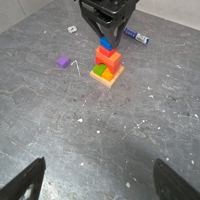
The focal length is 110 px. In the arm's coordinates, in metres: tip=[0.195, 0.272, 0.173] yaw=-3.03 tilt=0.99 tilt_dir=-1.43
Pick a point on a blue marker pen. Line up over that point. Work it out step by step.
Blue marker pen: at (136, 36)
Spot straight below the gripper: (100, 165)
Offset right in the picture ≈ 0.132 m
Offset up in the picture ≈ 0.374 m
Picture right, in the arm's axes = (cos(yaw), sin(yaw)) = (cos(-3.03), sin(-3.03)) = (-0.994, -0.111)
Picture up, in the arm's axes = (-sin(yaw), cos(yaw)) = (0.111, -0.994)
Move = offset right × picture right + offset up × picture up = 0.132 × (-0.994, -0.111) + 0.374 × (0.111, -0.994) = (-0.090, -0.386) m
Goal = tip + move = (0.195, 0.272) + (-0.090, -0.386) = (0.105, -0.114) m
Distance to move = √((-0.090)² + (-0.386)²) = 0.396 m
Already lined up (within 0.02 m)? 0.396 ≥ 0.02, so no
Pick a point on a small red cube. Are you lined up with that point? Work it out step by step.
Small red cube: at (106, 51)
Spot straight below the gripper: (100, 165)
Offset right in the picture ≈ 0.019 m
Offset up in the picture ≈ 0.216 m
Picture right, in the arm's axes = (cos(yaw), sin(yaw)) = (cos(-3.03), sin(-3.03)) = (-0.994, -0.111)
Picture up, in the arm's axes = (-sin(yaw), cos(yaw)) = (0.111, -0.994)
Move = offset right × picture right + offset up × picture up = 0.019 × (-0.994, -0.111) + 0.216 × (0.111, -0.994) = (0.005, -0.217) m
Goal = tip + move = (0.195, 0.272) + (0.005, -0.217) = (0.200, 0.055) m
Distance to move = √(0.005² + (-0.217)²) = 0.217 m
Lined up (within 0.02 m)? 0.217 ≥ 0.02, so no
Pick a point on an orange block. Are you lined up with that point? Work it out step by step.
Orange block: at (107, 73)
Spot straight below the gripper: (100, 165)
Offset right in the picture ≈ 0.023 m
Offset up in the picture ≈ 0.207 m
Picture right, in the arm's axes = (cos(yaw), sin(yaw)) = (cos(-3.03), sin(-3.03)) = (-0.994, -0.111)
Picture up, in the arm's axes = (-sin(yaw), cos(yaw)) = (0.111, -0.994)
Move = offset right × picture right + offset up × picture up = 0.023 × (-0.994, -0.111) + 0.207 × (0.111, -0.994) = (0.000, -0.208) m
Goal = tip + move = (0.195, 0.272) + (0.000, -0.208) = (0.195, 0.064) m
Distance to move = √(0.000² + (-0.208)²) = 0.208 m
Lined up (within 0.02 m)? 0.208 ≥ 0.02, so no
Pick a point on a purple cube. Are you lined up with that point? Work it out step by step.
Purple cube: at (63, 61)
Spot straight below the gripper: (100, 165)
Offset right in the picture ≈ -0.112 m
Offset up in the picture ≈ 0.264 m
Picture right, in the arm's axes = (cos(yaw), sin(yaw)) = (cos(-3.03), sin(-3.03)) = (-0.994, -0.111)
Picture up, in the arm's axes = (-sin(yaw), cos(yaw)) = (0.111, -0.994)
Move = offset right × picture right + offset up × picture up = -0.112 × (-0.994, -0.111) + 0.264 × (0.111, -0.994) = (0.141, -0.250) m
Goal = tip + move = (0.195, 0.272) + (0.141, -0.250) = (0.336, 0.022) m
Distance to move = √(0.141² + (-0.250)²) = 0.287 m
Lined up (within 0.02 m)? 0.287 ≥ 0.02, so no
